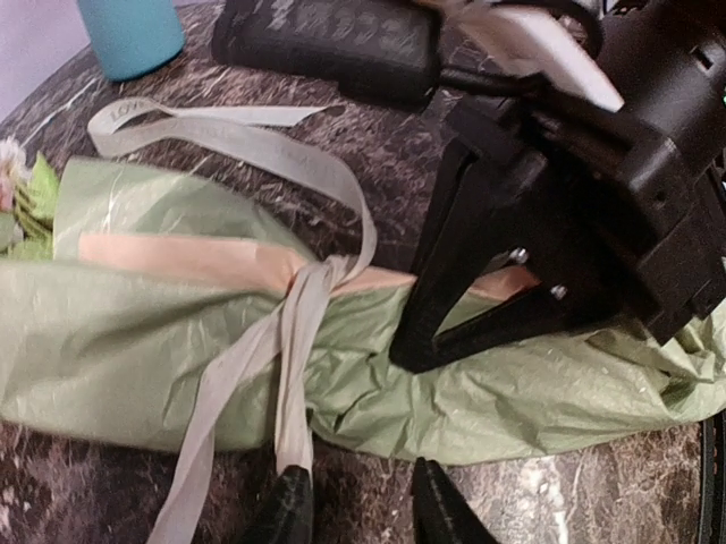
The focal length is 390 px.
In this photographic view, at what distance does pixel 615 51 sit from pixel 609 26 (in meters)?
0.013

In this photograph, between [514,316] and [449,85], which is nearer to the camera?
[449,85]

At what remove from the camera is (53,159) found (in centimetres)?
26.4

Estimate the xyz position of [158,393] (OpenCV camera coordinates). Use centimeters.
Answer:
(-6.2, 3.9, 11.0)

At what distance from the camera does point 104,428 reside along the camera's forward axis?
0.104 metres

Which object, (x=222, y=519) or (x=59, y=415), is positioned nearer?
(x=59, y=415)

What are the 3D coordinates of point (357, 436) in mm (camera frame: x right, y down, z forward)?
(2, 60, 135)

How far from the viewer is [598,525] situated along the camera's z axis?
114 millimetres

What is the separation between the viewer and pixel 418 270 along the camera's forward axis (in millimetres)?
125

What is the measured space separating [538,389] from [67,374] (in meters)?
0.160

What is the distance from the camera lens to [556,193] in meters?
0.085

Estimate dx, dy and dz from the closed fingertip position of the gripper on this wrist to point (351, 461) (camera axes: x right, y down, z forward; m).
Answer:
(-0.003, 0.019, 0.047)

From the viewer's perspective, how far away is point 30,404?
0.097 metres

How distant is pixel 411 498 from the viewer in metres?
0.130

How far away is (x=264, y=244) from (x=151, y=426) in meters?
0.071

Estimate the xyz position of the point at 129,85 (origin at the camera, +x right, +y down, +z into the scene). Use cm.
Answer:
(-22.7, -19.1, 32.0)

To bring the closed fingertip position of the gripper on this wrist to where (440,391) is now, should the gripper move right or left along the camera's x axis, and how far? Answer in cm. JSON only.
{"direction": "right", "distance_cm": 3.0}

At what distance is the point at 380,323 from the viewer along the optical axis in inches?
4.97

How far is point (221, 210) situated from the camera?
13.9 centimetres

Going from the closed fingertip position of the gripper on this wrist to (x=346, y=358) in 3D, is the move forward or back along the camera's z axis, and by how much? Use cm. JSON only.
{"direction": "forward", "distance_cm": 3.6}

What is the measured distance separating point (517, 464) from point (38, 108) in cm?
56.3

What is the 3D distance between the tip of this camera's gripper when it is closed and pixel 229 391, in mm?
47

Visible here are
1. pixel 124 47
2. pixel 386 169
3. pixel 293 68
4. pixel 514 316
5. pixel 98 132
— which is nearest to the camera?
pixel 293 68

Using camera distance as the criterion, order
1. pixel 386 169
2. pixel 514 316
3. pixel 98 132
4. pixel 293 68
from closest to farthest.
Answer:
pixel 293 68
pixel 514 316
pixel 386 169
pixel 98 132

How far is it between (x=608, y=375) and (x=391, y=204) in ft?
0.456

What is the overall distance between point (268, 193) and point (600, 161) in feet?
0.598

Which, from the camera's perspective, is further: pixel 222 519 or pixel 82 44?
pixel 82 44
